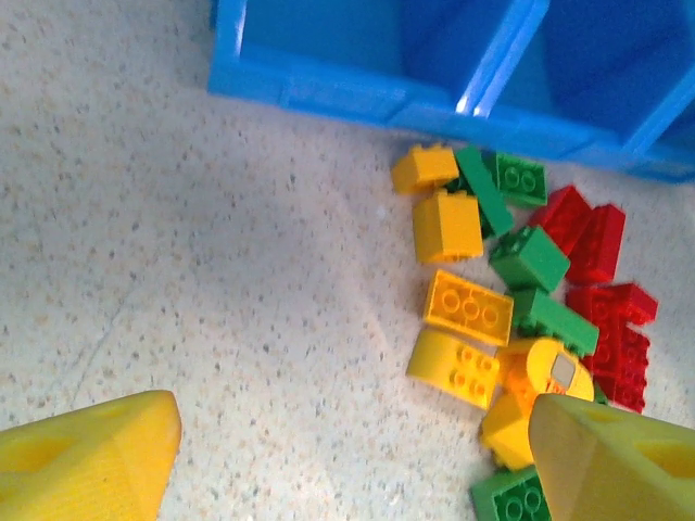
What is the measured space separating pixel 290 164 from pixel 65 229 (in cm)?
12.8

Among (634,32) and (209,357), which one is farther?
(634,32)

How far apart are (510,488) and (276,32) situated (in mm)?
332

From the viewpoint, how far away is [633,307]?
322 millimetres

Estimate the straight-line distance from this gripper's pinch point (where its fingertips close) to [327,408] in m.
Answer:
0.162

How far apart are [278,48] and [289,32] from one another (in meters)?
0.016

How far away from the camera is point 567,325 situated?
29.1 cm

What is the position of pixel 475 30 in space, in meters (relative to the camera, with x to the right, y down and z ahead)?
(0.074, -0.132, 0.241)

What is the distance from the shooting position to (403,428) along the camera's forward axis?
26.2cm

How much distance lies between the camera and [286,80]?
223mm

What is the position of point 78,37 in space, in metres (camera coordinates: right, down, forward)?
(-0.149, -0.124, 0.232)

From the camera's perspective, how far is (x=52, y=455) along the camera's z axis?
2.80 inches

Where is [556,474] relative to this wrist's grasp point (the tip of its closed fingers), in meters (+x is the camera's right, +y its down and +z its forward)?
(0.040, 0.008, -0.011)

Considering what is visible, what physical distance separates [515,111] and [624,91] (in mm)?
107

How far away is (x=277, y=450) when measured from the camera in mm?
230

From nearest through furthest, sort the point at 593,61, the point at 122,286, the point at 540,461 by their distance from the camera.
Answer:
the point at 540,461, the point at 122,286, the point at 593,61

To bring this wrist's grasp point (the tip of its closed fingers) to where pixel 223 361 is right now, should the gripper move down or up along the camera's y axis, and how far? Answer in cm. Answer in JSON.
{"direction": "down", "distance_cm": 2.1}

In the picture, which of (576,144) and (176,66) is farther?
(576,144)

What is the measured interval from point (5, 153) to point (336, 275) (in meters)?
0.183

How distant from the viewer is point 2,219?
202mm

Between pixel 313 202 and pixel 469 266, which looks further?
pixel 469 266

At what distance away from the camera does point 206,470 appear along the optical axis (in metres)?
0.215

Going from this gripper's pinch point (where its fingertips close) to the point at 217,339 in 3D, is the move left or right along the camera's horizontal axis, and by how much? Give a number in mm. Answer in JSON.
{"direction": "left", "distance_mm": 72}

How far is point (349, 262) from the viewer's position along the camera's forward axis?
0.886 feet

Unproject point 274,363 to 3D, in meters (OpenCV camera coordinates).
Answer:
(-0.041, 0.058, 0.239)

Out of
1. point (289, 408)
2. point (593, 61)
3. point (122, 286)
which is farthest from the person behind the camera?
point (593, 61)
